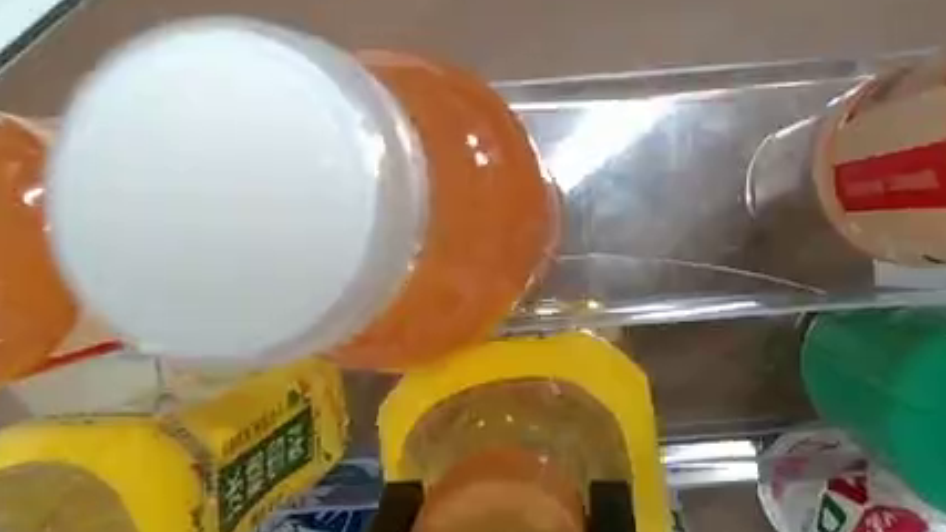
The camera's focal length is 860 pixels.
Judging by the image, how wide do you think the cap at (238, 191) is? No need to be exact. 4 cm.
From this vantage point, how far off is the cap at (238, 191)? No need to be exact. 9 cm.
